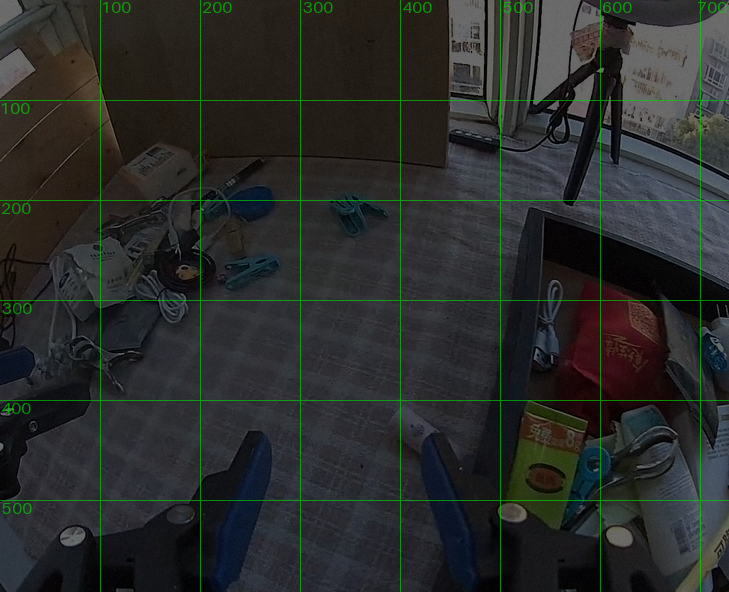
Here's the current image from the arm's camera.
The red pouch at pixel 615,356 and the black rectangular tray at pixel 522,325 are 0.07 m apart.
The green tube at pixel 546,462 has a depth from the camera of 0.18 m.
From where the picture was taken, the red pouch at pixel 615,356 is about 0.21 m away.
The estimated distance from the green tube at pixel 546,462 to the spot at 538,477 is 0.01 m.
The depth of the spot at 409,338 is 0.30 m.
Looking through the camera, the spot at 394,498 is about 0.23 m away.
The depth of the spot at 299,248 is 0.37 m.
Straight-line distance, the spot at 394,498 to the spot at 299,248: 0.24 m.
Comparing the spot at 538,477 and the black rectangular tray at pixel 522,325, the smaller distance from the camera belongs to the spot at 538,477.
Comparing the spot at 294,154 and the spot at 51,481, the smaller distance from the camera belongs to the spot at 51,481.
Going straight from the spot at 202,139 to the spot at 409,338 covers 0.42 m.
